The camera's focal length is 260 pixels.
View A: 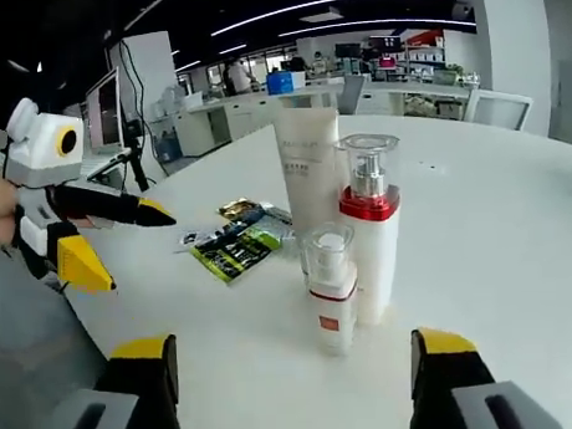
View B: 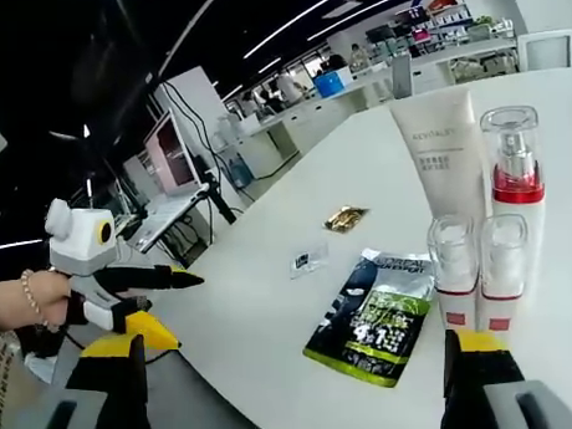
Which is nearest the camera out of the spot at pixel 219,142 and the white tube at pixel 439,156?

The white tube at pixel 439,156 sits closer.

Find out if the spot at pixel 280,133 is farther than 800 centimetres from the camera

no

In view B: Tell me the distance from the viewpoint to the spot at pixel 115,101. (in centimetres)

Maybe 57.5 centimetres.

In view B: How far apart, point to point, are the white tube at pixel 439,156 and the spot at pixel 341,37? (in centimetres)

About 579.7 centimetres apart.

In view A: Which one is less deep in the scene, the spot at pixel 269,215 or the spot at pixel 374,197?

the spot at pixel 374,197

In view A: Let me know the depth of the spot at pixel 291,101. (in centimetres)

About 277.3 centimetres from the camera.

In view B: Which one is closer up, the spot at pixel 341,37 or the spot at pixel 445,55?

It looks like the spot at pixel 445,55 is nearer.

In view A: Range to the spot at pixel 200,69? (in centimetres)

The spot at pixel 200,69 sits about 502.1 centimetres away.

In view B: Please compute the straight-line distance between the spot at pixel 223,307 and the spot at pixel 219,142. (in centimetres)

Just about 421.0 centimetres.

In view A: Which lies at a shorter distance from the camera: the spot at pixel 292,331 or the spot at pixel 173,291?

The spot at pixel 292,331, I think.

